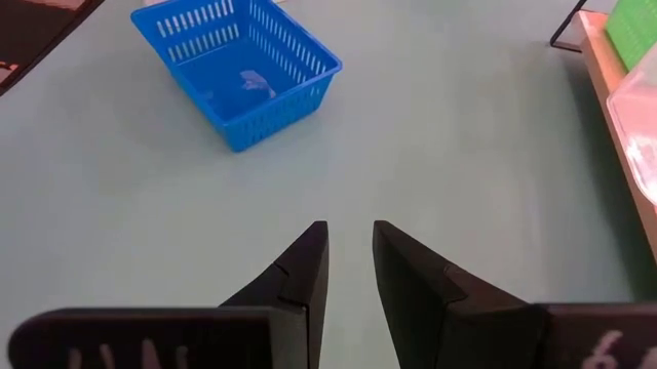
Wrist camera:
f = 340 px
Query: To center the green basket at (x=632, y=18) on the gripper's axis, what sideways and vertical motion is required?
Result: 27.3 centimetres right / 9.0 centimetres up.
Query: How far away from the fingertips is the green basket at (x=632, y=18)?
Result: About 38.1 centimetres.
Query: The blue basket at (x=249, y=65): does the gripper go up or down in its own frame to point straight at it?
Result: Up.
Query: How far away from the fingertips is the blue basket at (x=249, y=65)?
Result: About 27.2 centimetres.
